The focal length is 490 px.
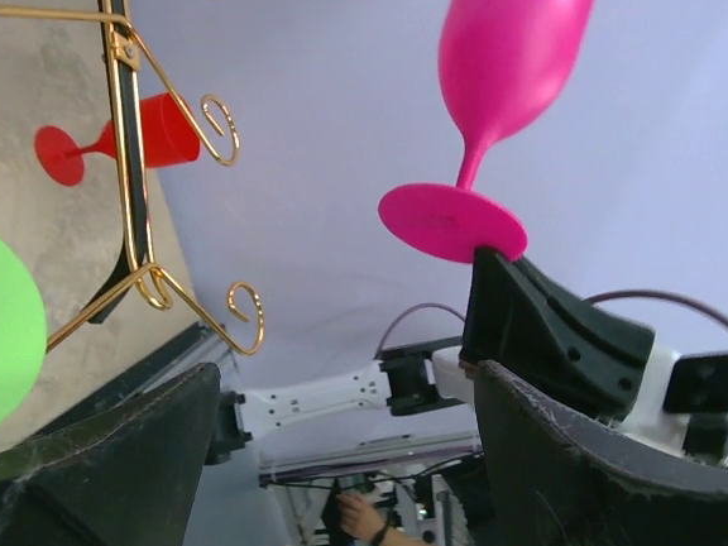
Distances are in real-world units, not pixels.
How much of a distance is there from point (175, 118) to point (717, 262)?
81.8 centimetres

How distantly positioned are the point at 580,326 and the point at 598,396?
3.9 centimetres

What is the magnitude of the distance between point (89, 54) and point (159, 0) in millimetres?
171

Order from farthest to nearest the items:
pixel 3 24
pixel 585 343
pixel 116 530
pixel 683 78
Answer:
pixel 683 78, pixel 3 24, pixel 585 343, pixel 116 530

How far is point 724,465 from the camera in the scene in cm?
25.0

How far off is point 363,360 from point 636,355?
2.174ft

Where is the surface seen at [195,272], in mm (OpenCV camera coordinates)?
(-308, -1, 903)

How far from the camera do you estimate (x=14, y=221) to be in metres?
0.531

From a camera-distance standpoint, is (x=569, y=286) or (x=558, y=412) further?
(x=569, y=286)

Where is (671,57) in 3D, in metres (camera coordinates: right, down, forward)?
(0.441, -0.308, 0.696)

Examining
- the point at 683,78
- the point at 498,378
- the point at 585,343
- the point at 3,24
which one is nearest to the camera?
the point at 498,378

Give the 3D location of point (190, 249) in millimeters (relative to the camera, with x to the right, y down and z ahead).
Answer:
(-314, -42, 894)

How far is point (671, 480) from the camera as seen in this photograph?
0.197 feet

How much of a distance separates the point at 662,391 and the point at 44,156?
670mm

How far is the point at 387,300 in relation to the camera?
86.5 cm

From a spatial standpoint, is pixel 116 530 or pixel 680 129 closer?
pixel 116 530

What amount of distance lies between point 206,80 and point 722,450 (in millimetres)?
837

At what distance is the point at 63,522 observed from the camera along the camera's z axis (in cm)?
7.1

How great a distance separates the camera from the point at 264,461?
37.83 inches

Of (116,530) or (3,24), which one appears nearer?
(116,530)

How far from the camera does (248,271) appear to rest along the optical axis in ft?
2.916

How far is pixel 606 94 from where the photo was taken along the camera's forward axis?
0.722 metres

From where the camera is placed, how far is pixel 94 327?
61.2cm
